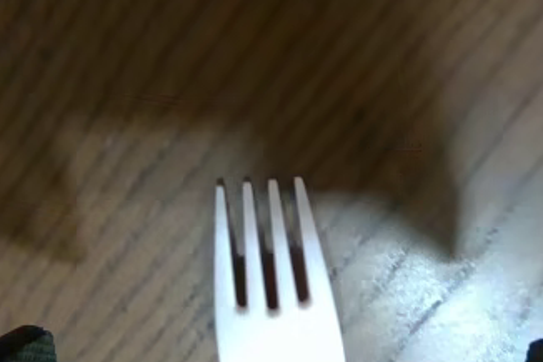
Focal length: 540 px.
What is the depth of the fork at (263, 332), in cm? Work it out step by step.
Real size ~ 2.6 cm
Endpoints: (218, 338), (337, 323)
Size in pixels = sqrt((337 - 218)**2 + (338 - 323)**2) = 120 px
Depth = focal length * real size / size in pixels = 540 * 2.6 / 120 = 11.7 cm
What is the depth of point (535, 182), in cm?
10.8
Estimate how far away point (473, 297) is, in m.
0.12
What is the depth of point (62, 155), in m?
0.10
